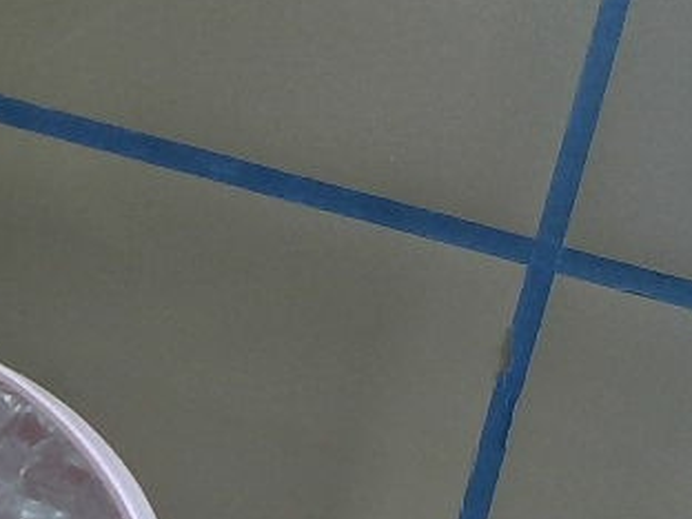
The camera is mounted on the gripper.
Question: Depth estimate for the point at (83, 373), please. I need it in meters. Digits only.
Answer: 0.386

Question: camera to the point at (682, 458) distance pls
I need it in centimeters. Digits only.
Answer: 35.5

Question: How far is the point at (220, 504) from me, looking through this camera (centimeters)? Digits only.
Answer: 37.3

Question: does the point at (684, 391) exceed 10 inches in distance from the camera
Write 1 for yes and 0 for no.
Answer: 1

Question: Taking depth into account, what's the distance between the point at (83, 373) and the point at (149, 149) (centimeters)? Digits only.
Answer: 8.5

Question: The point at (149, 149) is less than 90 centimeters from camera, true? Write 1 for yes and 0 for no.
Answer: 1

